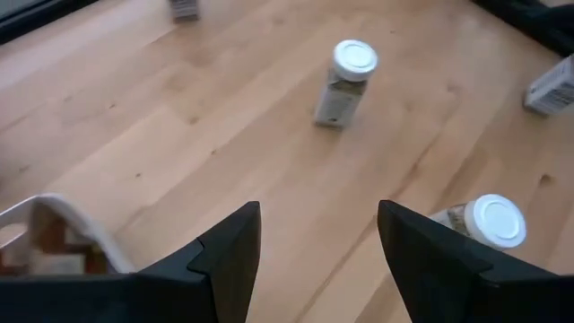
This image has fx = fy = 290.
Q1. To help a person at the camera spot the small brown crinkled packet near (55,242), should I tell them it's right or left of the white-lidded spice jar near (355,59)?
A1. Left.

Q2. To make the small brown crinkled packet near (55,242)'s bounding box enclose the white-lidded spice jar as well, do you extend it on the left or right side?
A2. Right.

